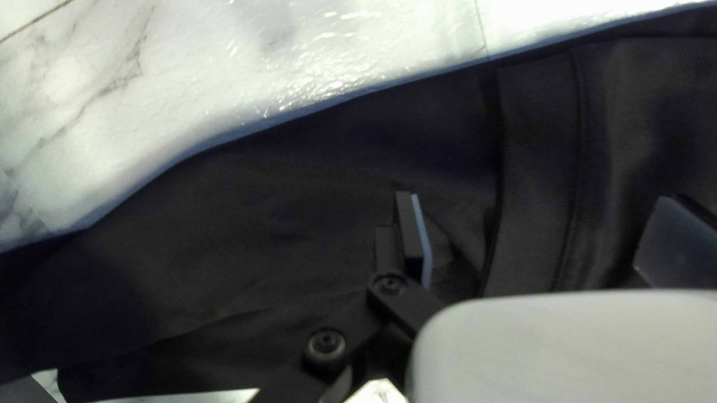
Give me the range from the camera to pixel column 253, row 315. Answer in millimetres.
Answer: 282 millimetres
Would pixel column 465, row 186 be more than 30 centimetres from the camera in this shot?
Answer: No
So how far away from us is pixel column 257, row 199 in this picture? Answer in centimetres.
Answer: 22.5 centimetres
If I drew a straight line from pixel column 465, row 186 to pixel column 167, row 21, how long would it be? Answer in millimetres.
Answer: 166 millimetres
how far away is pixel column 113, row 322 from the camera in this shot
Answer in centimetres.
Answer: 28.9 centimetres
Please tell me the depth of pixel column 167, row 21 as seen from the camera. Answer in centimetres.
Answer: 19.8 centimetres
